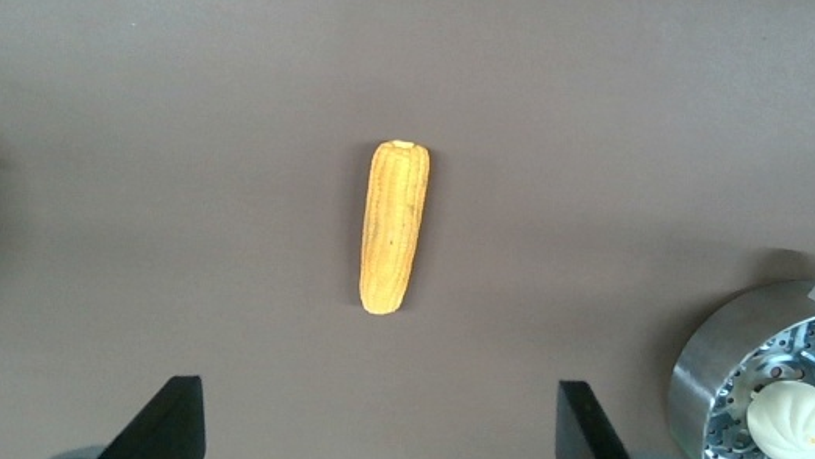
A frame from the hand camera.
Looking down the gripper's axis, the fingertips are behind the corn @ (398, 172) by 35.2 centimeters.
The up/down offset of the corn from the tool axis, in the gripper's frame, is 2.2 centimeters up.
